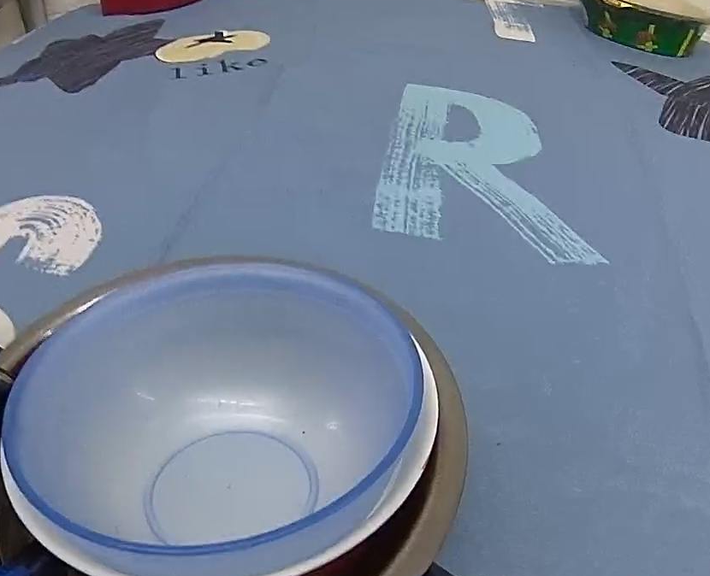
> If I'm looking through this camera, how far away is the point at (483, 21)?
62.2 cm.
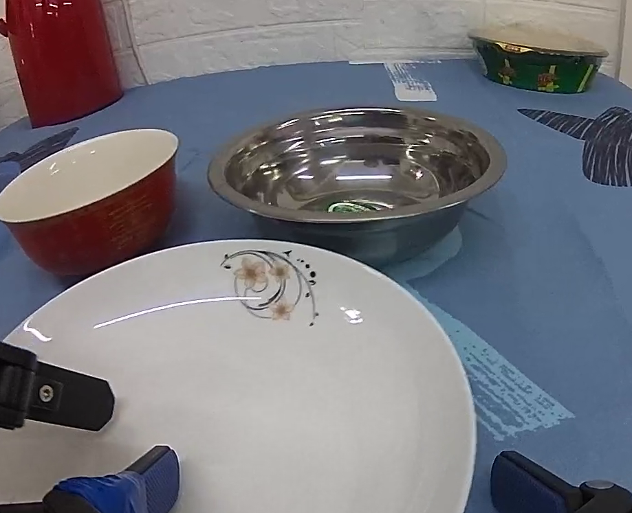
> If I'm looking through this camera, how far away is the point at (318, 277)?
19.9 cm.
